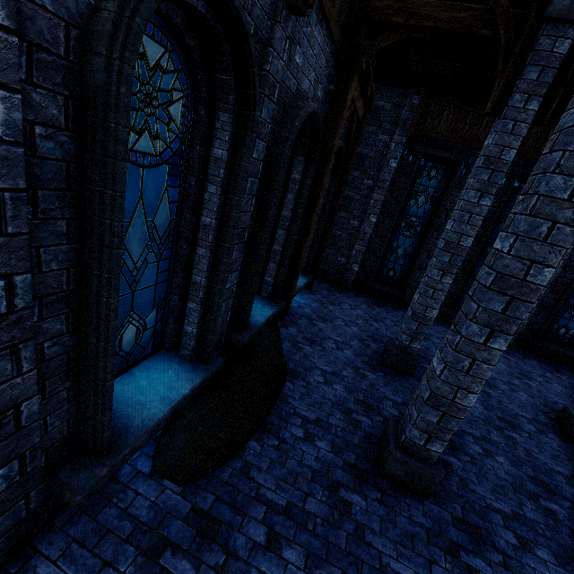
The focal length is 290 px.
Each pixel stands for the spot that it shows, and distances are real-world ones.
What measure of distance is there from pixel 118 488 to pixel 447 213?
11244 millimetres

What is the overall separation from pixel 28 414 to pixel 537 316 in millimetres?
13231

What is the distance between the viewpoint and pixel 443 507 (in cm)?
390

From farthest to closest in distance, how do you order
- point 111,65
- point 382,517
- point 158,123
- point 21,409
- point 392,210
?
point 392,210, point 382,517, point 158,123, point 21,409, point 111,65

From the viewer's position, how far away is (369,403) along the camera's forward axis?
550cm

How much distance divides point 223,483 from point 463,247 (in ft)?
19.1

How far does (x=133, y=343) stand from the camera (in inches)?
143

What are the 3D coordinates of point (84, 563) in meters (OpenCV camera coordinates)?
(-1.77, 2.42, 2.51)

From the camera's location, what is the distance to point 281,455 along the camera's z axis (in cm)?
398

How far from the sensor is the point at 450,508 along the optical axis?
12.8 ft

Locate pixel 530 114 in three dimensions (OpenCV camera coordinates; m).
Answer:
(4.19, -2.97, 4.93)

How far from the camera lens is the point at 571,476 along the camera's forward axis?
5.09 meters

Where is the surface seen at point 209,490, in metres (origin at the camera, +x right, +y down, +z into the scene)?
(-0.90, 2.35, 3.33)

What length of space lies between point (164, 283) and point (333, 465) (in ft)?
11.2

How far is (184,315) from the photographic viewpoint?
4.18 m

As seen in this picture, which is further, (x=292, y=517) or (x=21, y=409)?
(x=292, y=517)

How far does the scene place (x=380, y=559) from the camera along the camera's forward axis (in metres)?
3.14

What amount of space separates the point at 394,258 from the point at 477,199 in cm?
581

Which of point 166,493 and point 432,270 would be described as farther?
point 432,270

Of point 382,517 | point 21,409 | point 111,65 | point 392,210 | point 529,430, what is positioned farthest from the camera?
point 392,210

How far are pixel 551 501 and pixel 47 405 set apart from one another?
683cm

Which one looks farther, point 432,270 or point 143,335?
point 432,270

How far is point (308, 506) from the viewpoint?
11.3ft
